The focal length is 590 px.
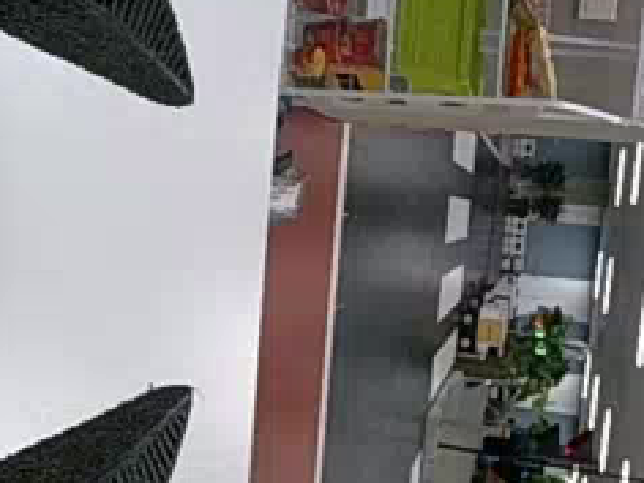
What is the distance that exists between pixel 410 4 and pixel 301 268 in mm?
1670

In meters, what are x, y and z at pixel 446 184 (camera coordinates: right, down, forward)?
(1.361, -0.627, 6.346)

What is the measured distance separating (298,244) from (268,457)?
988mm

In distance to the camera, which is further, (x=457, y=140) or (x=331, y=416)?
(x=457, y=140)

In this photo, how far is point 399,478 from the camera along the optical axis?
18.091 ft

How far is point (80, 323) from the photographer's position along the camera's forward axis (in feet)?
1.228

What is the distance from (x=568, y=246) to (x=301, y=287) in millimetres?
11281

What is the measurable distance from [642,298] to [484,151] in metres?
3.467

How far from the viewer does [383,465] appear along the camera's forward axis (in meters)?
4.835

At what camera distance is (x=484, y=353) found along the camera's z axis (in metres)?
8.748

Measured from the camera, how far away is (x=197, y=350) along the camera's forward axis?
48.5 centimetres

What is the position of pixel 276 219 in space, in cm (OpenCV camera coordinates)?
(-15.7, -8.1, 225.3)

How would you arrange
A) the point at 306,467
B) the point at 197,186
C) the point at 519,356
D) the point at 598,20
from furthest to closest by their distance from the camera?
the point at 519,356 > the point at 306,467 > the point at 598,20 > the point at 197,186

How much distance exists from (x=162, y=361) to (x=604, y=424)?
1098.7 cm

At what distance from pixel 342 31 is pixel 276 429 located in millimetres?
1926

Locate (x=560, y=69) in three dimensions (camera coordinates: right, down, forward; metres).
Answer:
(0.817, -0.594, 1.928)

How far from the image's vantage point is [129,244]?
0.405 metres

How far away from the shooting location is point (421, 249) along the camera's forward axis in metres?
5.537

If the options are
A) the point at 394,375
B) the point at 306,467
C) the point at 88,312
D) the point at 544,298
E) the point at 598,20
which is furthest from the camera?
the point at 544,298

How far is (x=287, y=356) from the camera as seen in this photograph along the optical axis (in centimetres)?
286.3

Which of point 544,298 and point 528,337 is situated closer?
point 528,337

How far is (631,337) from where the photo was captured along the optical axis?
8.617m

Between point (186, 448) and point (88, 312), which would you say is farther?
point (186, 448)
